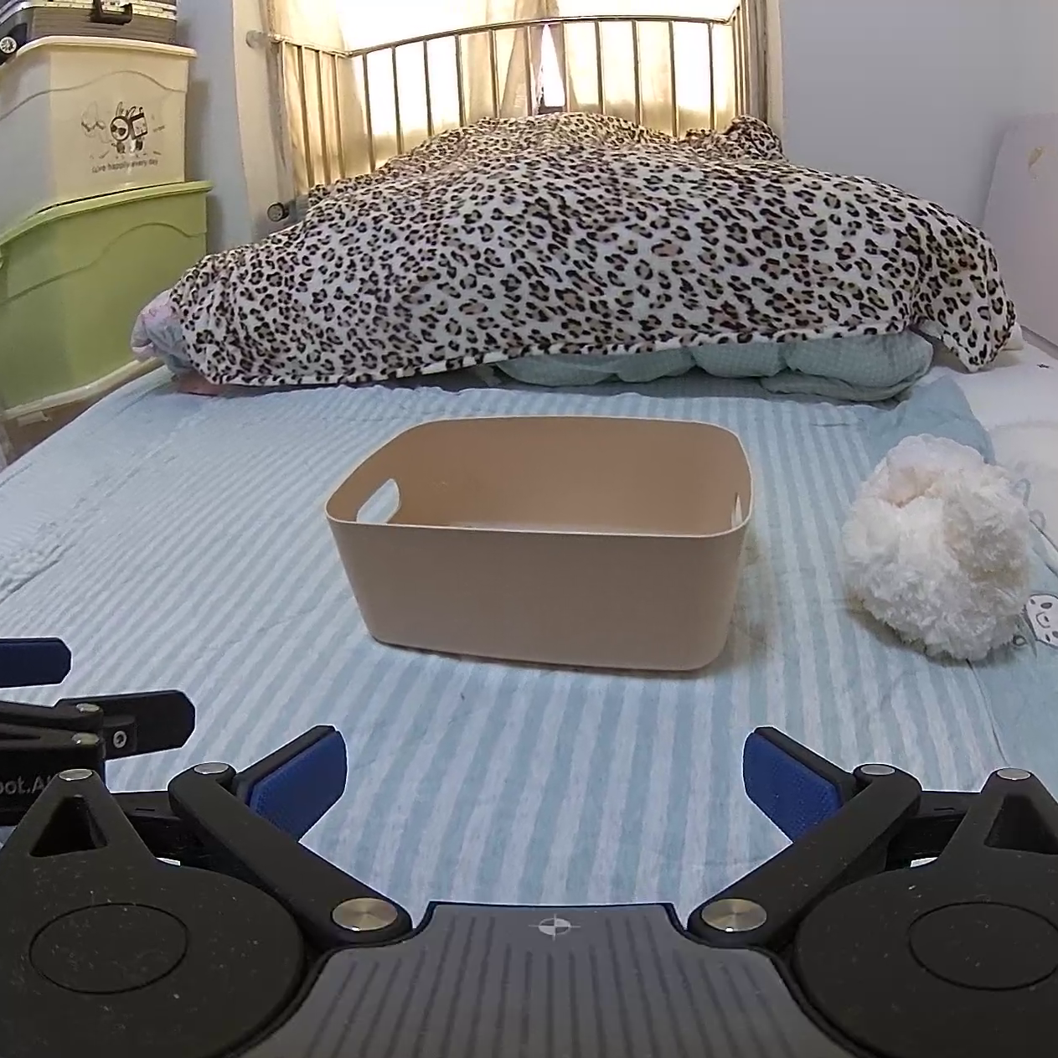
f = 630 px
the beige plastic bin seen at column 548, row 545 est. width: 26.5 cm.
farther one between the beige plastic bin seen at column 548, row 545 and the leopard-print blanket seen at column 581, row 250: The leopard-print blanket.
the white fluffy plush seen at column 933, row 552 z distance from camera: 39.6 cm.
